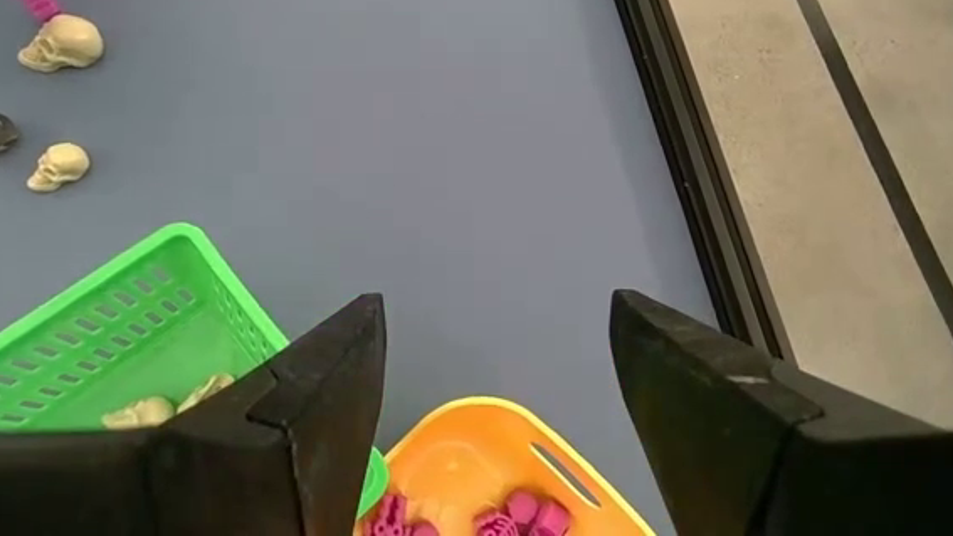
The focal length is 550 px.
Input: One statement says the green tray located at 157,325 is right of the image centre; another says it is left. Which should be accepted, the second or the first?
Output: the second
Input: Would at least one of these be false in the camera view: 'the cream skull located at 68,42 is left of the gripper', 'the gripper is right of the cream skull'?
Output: no
